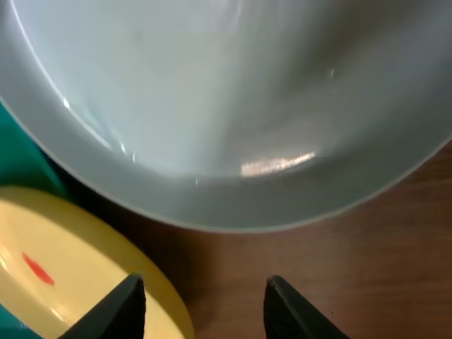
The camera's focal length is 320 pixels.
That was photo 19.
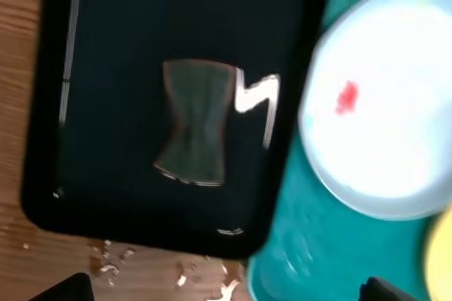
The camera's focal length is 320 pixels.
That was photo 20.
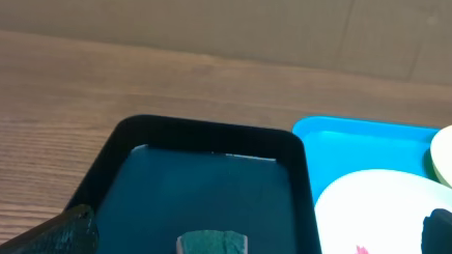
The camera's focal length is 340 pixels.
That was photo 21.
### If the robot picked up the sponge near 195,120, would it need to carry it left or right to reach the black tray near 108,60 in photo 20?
left

